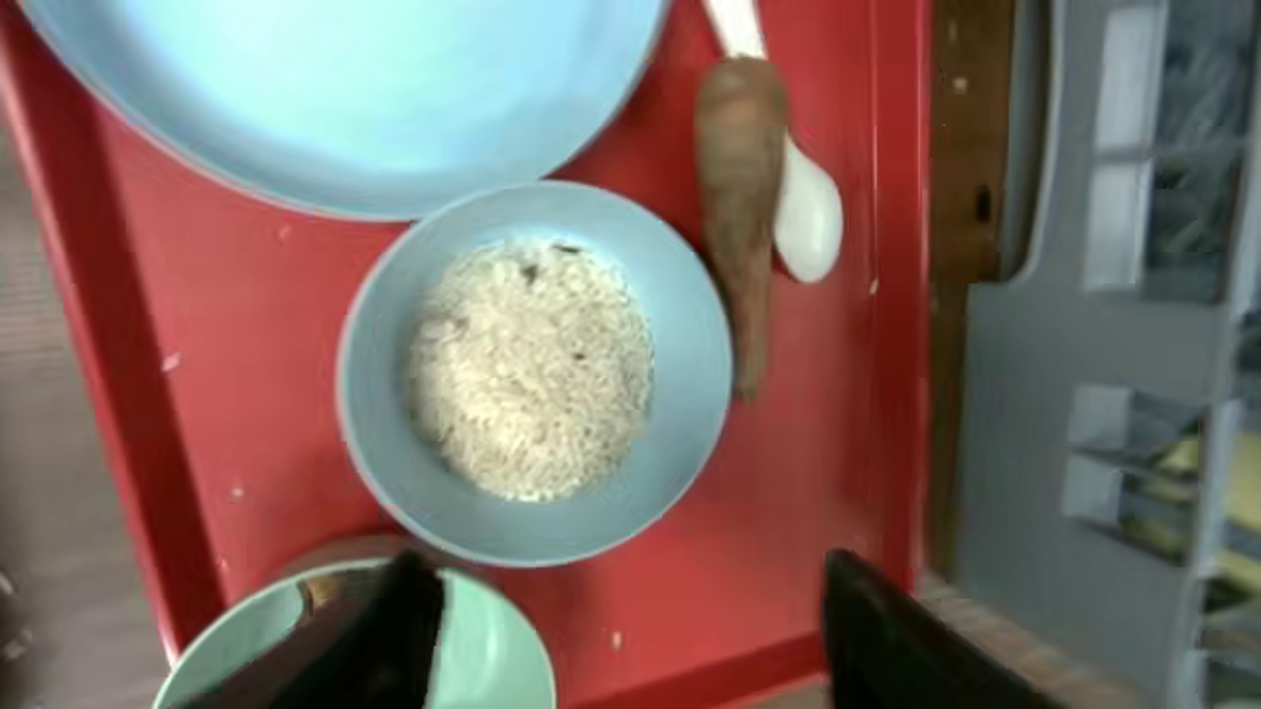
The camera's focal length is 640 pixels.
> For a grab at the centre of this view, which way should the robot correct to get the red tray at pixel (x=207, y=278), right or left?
left
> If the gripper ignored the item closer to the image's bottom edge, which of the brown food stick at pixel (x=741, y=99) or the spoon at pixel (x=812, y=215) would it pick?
the brown food stick
